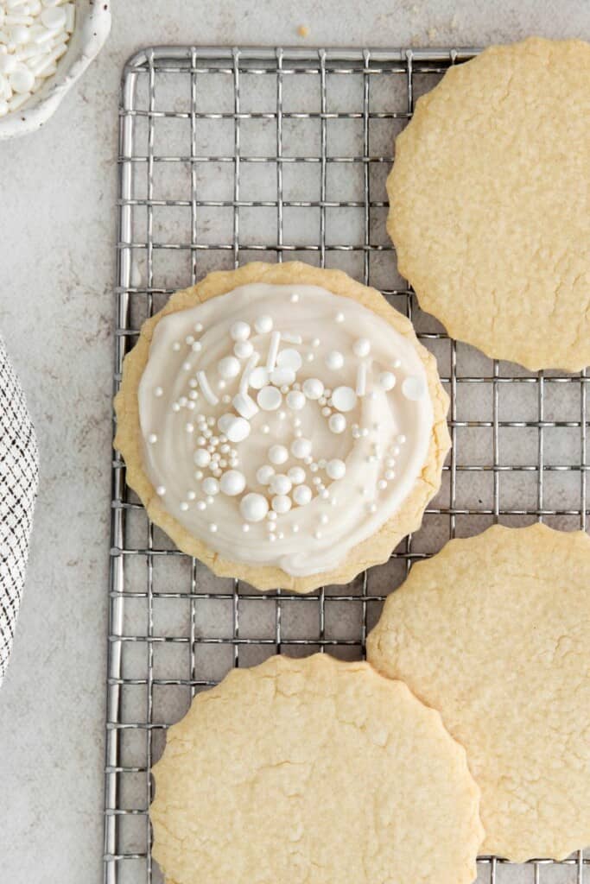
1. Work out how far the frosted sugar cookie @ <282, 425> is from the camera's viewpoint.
Approx. 32.8 centimeters.
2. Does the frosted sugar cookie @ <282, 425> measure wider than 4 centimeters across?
Yes.
